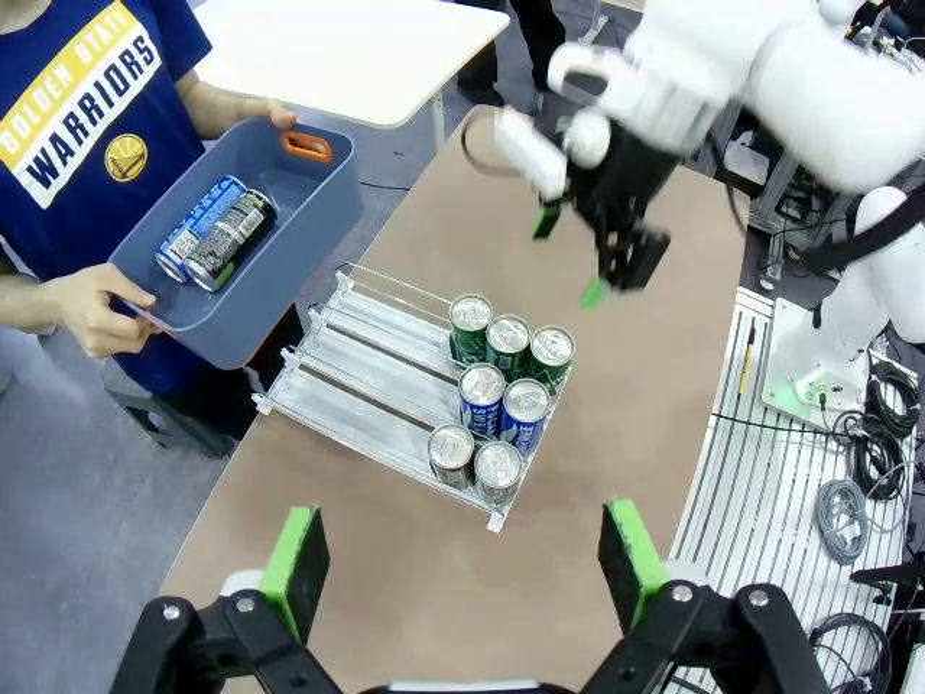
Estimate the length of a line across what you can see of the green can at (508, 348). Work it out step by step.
Real size ≈ 4.6 cm
Opposite edges: (488, 347), (528, 350)
Size in pixels = sqrt((528 - 488)^2 + (350 - 347)^2) = 40 px
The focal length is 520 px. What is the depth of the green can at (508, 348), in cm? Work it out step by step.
Depth = focal length * real size / size in pixels = 520 * 4.6 / 40 = 59.8 cm
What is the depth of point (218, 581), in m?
0.598
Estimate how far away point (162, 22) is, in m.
0.515
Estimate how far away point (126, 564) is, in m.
1.398
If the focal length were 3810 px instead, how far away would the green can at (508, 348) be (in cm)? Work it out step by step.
Depth = focal length * real size / size in pixels = 3810 * 4.6 / 40 = 438.1 cm
